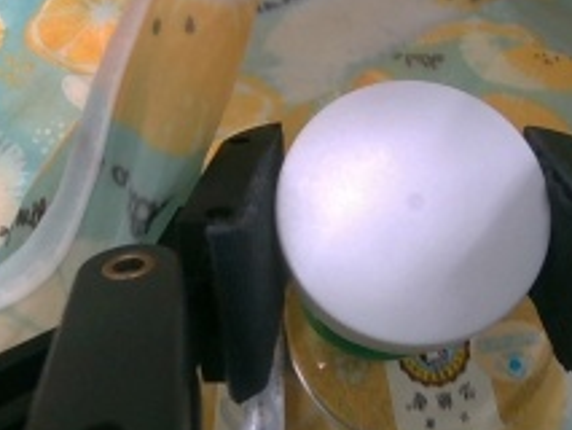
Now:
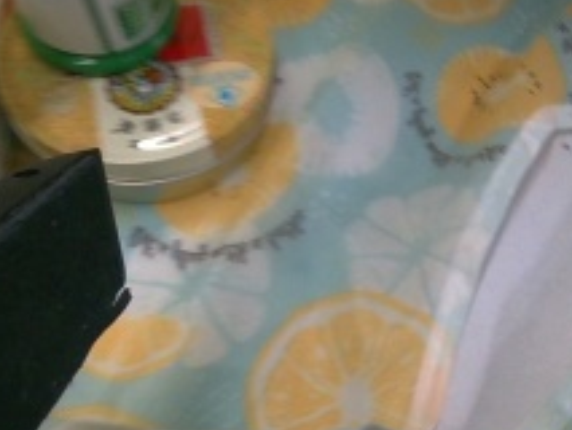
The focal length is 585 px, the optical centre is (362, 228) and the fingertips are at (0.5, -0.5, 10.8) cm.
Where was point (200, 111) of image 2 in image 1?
[492, 384]
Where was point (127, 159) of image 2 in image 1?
out of view
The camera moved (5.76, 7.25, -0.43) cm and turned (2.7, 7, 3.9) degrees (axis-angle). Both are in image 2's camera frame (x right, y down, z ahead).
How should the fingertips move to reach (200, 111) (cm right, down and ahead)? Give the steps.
In image 1: (492, 384)
Lens distortion: small
Corrected for the turn = (492, 384) rotated by (-2.7, -7, -3.9) degrees = (431, 404)
Disparity in y = 404 − 111 = 293 px
Pixels from centre = 404 − 228 = 176 px
Depth = (focal length × move down − pixels from centre × move ahead) / disparity = (585 × 7.25 − 176 × (-0.43)) / 293 = (4241.25 − (-75.68)) / 293 = 4316.93 / 293 = 14.7 cm
Right of the camera = (x − centre x) × depth / focal length = (200 − 362) × 14.7 / 585 = -4.1 cm
Down from the camera = (y − centre y) × depth / focal length = (111 − 228) × 14.7 / 585 = -2.9 cm
Offset = (right, down, depth) − fingertips = (-4.1, -2.9, 14.7) − (0.5, -0.5, 10.8) = (-4.6, -2.4, 3.9) cm
Between the fingers? no
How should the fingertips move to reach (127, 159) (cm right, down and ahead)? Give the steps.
In image 1: out of view, so can't triangulate
Estimated depth ≈ 13.9 cm
Right of the camera = (x − centre x) × depth / focal length = (127 − 362) × 13.9 / 585 = -5.6 cm
Down from the camera = (y − centre y) × depth / focal length = (159 − 228) × 13.9 / 585 = -1.6 cm
Offset = (right, down, depth) − fingertips = (-5.6, -1.6, 13.9) − (0.5, -0.5, 10.8) = (-6.1, -1.1, 3.1) cm
Between the fingers? no
